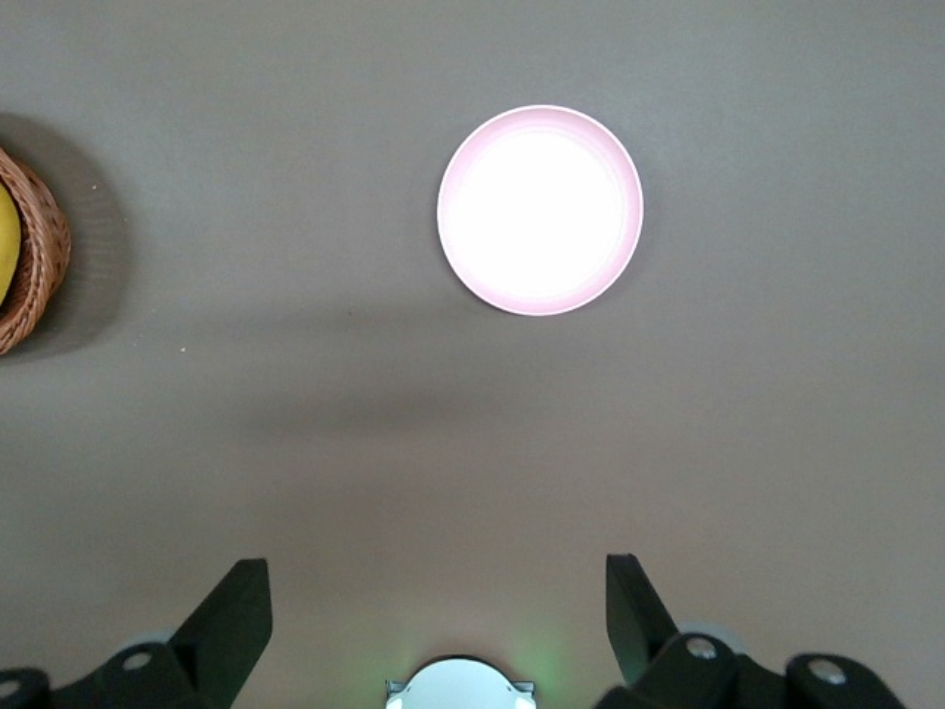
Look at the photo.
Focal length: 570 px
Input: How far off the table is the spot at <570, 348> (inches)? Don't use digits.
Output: Zero inches.
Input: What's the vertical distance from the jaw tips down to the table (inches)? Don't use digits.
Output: Eighteen inches.
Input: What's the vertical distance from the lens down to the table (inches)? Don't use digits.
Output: Twenty-three inches.
